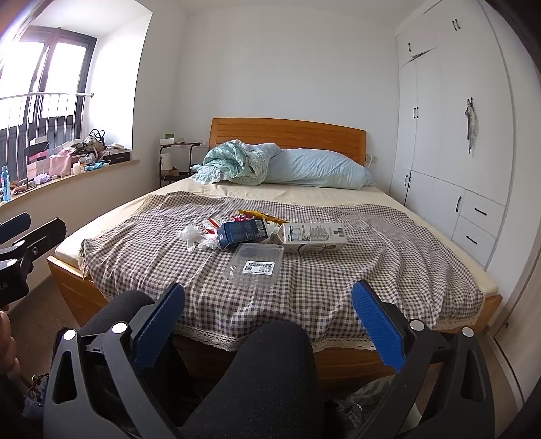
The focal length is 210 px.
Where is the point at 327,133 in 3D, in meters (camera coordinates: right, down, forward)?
(0.638, -0.986, 2.045)

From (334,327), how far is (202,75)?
2.724 metres

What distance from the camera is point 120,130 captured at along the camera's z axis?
150.1 centimetres

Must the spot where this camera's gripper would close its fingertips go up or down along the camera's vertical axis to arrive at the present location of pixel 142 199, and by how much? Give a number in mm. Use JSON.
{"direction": "up", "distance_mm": 175}

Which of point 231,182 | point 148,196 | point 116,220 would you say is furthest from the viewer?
point 231,182

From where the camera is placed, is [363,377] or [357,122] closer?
[363,377]

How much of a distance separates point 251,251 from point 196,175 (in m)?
1.297

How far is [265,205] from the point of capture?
105.2 cm

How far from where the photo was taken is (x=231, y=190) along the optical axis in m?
1.342

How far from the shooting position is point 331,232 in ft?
2.009

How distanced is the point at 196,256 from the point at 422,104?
230.6 centimetres

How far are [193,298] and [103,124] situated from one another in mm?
2210

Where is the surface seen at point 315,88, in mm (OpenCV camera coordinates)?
(525, -1525, 1943)

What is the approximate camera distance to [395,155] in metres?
2.106

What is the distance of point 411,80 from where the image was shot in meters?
1.473

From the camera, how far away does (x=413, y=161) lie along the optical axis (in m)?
1.710

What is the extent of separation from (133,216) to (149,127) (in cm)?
157.0

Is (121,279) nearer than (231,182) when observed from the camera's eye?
Yes

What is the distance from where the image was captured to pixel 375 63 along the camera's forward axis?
171.7 cm

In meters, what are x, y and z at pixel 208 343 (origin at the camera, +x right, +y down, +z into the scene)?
(-0.130, 0.258, 0.384)

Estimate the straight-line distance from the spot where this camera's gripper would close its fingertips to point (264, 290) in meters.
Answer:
0.327

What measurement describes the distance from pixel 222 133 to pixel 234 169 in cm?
96.7

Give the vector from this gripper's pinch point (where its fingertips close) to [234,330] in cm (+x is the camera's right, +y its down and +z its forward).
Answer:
(-6.9, 17.4, 24.3)

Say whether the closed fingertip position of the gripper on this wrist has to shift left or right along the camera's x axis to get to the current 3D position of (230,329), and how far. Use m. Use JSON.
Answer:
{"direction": "left", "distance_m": 0.078}

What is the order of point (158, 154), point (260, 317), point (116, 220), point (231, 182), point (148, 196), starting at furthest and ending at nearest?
point (158, 154), point (231, 182), point (148, 196), point (116, 220), point (260, 317)

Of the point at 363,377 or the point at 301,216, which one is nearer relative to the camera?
the point at 363,377

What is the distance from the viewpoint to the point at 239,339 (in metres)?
0.371
